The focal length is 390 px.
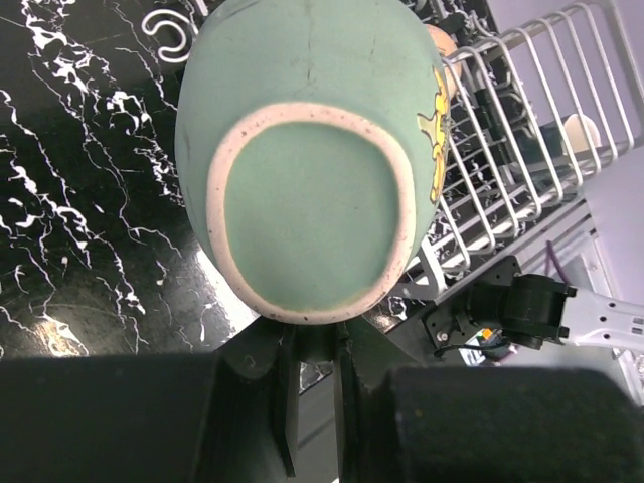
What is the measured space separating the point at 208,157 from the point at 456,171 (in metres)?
0.552

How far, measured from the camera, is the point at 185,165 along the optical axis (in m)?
0.086

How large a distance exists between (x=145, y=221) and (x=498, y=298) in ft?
1.477

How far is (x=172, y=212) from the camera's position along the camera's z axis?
424 mm

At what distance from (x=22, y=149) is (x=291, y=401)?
0.402 metres

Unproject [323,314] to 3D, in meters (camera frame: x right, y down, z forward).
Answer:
(0.000, 0.016, 0.089)

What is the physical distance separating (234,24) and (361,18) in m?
0.027

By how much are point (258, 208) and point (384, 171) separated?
25 millimetres

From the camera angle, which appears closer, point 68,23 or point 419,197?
point 419,197

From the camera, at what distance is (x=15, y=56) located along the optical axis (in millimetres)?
371

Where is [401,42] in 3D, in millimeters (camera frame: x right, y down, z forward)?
(17, -43, 82)

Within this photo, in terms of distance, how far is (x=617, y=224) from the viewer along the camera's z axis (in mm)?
680

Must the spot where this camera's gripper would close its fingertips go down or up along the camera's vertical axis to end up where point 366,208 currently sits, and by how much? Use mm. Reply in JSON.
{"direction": "up", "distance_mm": 26}

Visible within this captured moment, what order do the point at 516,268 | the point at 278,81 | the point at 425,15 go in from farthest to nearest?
the point at 516,268
the point at 425,15
the point at 278,81

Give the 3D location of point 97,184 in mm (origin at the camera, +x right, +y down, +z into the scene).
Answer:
(-230, -62, 395)

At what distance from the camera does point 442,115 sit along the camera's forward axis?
0.302 feet

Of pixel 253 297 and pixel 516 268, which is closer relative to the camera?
pixel 253 297

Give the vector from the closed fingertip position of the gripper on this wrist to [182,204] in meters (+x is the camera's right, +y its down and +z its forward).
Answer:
(-0.152, -0.064, 0.279)

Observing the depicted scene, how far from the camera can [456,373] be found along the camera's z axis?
34 mm

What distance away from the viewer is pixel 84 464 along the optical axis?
1.12 inches

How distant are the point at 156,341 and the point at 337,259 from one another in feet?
1.277

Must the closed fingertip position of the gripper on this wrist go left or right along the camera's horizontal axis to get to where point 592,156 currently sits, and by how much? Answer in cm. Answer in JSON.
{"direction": "right", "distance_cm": 26.7}

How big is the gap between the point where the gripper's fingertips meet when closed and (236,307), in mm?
318

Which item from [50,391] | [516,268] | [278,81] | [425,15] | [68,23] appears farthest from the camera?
[516,268]

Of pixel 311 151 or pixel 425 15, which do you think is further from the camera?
pixel 425 15

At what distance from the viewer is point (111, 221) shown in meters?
0.399

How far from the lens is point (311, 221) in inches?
3.08
